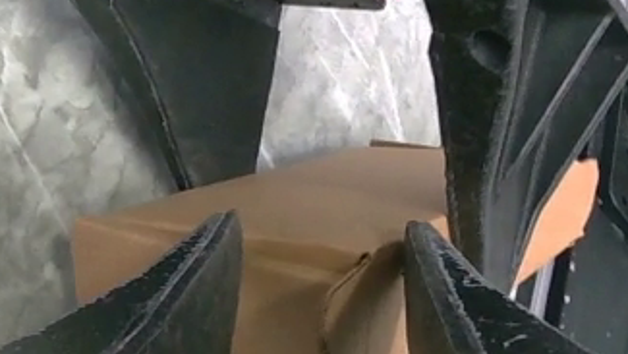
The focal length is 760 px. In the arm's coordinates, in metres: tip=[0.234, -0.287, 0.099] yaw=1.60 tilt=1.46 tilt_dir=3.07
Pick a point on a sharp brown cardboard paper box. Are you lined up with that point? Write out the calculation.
Sharp brown cardboard paper box: at (321, 310)
Where the gripper would land if lowered vertically: (316, 238)
Error right in the image ≈ 0.000 m
Error up in the image ≈ -0.016 m
Image right, in the arm's axes = (cos(yaw), sin(yaw)) = (cos(1.60), sin(1.60)) = (-0.029, 1.000)
Image up, in the arm's axes = (-sin(yaw), cos(yaw)) = (-1.000, -0.029)
Move = error right · image right + error up · image up = 0.000 · (-0.029, 1.000) + (-0.016) · (-1.000, -0.029) = (0.016, 0.000) m
Goal = tip + move = (0.234, -0.287) + (0.016, 0.000) = (0.250, -0.287) m
Length of the move = √(0.016² + 0.000²) = 0.016 m
Lined up (within 0.02 m)? 0.016 < 0.02, so yes
